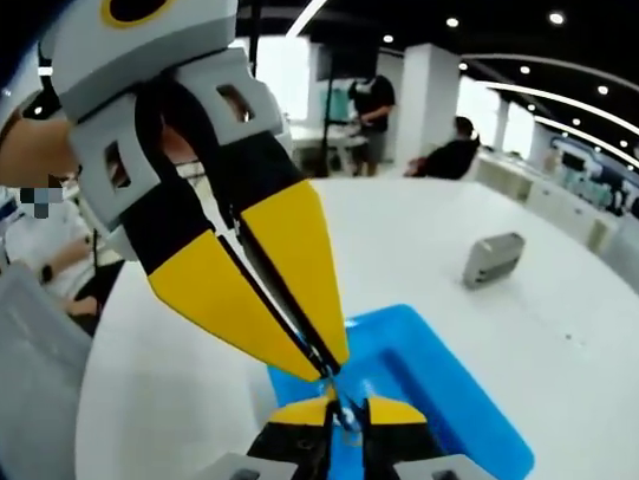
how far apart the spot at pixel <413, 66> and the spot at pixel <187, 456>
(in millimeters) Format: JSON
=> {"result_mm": 4242}
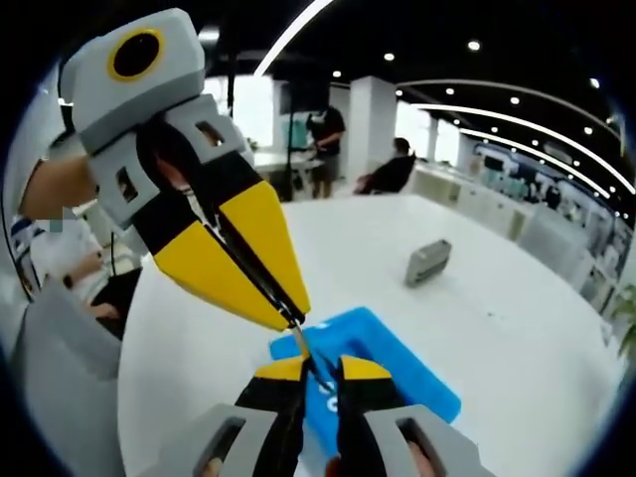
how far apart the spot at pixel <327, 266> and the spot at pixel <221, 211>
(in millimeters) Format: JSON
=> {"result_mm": 345}
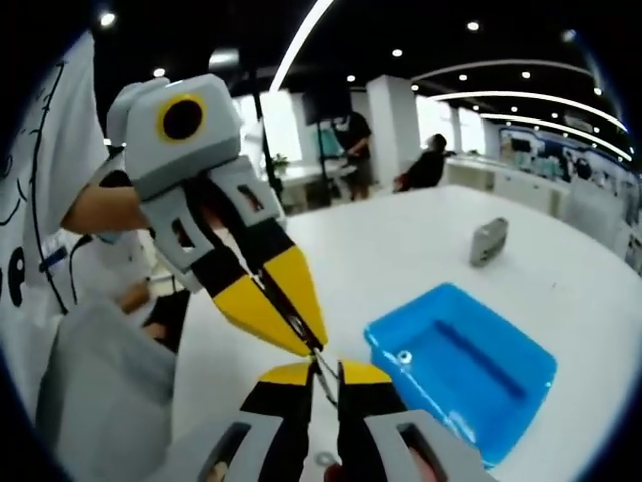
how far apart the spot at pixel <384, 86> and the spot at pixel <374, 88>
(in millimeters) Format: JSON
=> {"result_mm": 258}
